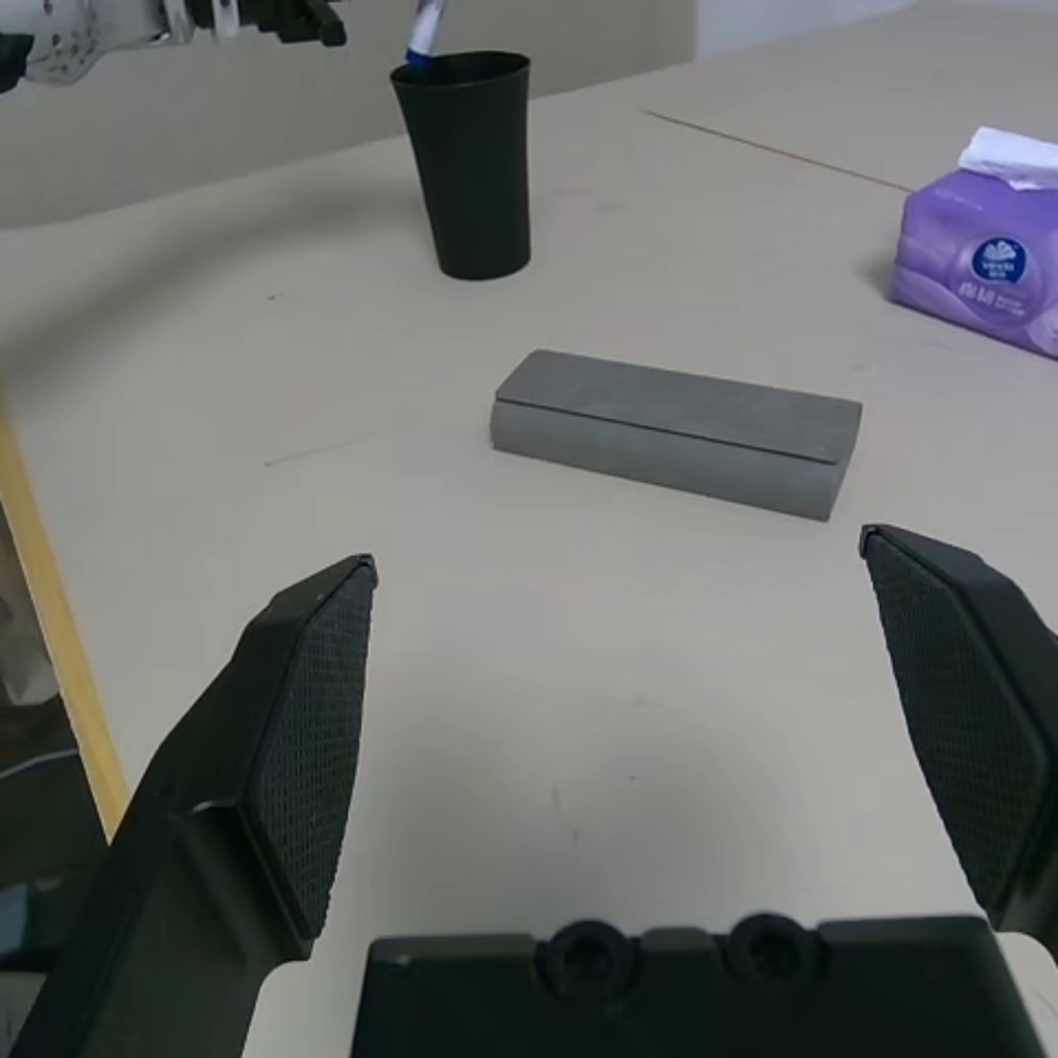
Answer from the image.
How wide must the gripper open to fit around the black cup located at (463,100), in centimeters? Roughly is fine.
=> 6 cm, roughly.
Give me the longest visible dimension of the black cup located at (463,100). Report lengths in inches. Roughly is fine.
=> Roughly 5 in at its longest.
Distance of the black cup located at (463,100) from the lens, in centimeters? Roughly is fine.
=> Its depth is about 48 cm.
